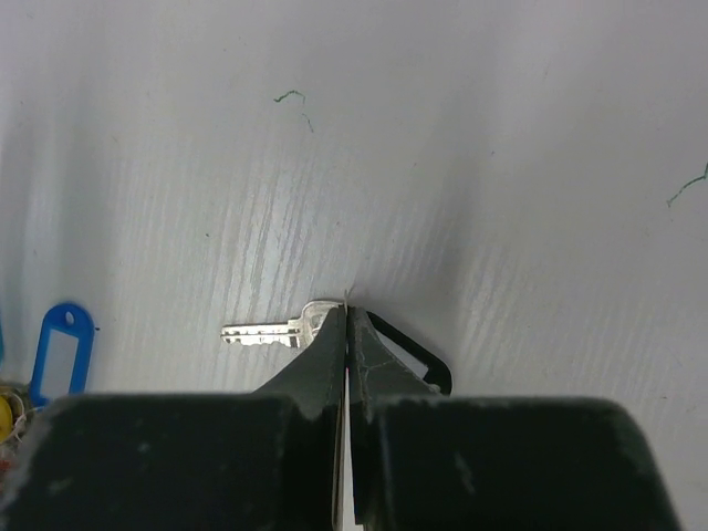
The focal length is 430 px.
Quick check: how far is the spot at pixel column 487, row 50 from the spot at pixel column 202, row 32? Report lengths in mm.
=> About 98mm, straight-line.
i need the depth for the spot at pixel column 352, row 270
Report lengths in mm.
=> 156mm from the camera.
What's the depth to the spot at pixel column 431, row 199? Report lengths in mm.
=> It's 149mm away.
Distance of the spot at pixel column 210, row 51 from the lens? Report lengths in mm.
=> Roughly 152mm from the viewpoint.
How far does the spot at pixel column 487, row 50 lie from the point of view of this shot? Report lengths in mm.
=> Depth: 140mm.
